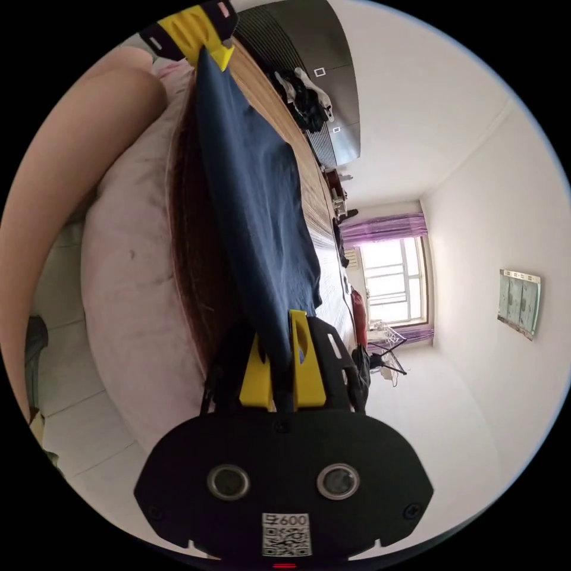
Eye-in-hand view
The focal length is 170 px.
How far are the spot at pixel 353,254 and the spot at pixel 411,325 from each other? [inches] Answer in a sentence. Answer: The distance from the spot at pixel 353,254 to the spot at pixel 411,325 is 98.8 inches.
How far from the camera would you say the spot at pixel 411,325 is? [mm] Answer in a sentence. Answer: The distance from the camera to the spot at pixel 411,325 is 3735 millimeters.
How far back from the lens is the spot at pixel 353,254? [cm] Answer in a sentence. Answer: The spot at pixel 353,254 has a depth from the camera of 408.5 centimeters.
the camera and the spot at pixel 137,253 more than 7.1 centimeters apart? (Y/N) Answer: Y
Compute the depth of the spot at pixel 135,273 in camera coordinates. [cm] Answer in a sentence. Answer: The camera is separated from the spot at pixel 135,273 by 10.0 centimeters.
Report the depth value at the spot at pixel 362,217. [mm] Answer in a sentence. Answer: From the viewpoint of this photo, the spot at pixel 362,217 is 3765 millimeters away.
